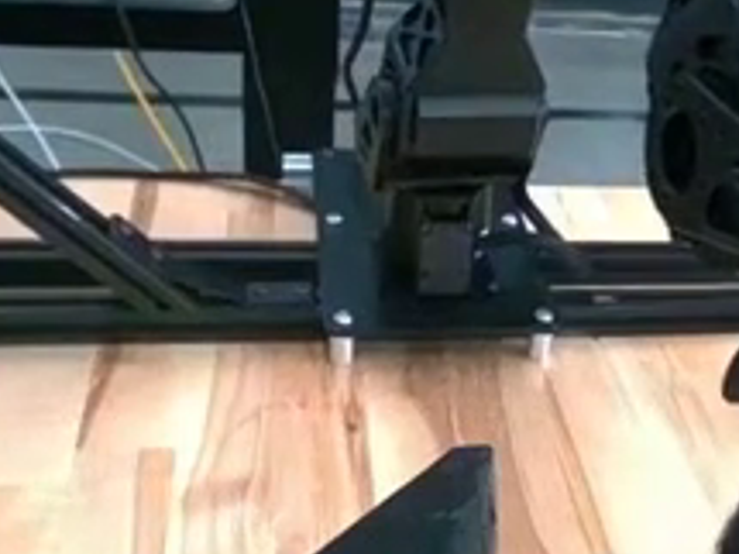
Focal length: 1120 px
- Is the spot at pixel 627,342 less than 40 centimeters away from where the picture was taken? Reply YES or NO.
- NO
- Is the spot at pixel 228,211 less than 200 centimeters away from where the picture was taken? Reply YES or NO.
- YES
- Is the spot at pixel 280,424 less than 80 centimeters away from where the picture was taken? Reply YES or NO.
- YES
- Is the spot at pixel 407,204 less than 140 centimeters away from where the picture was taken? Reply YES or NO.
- YES
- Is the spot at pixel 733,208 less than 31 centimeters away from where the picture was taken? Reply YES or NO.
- YES
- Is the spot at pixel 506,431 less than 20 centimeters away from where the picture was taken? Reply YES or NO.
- NO
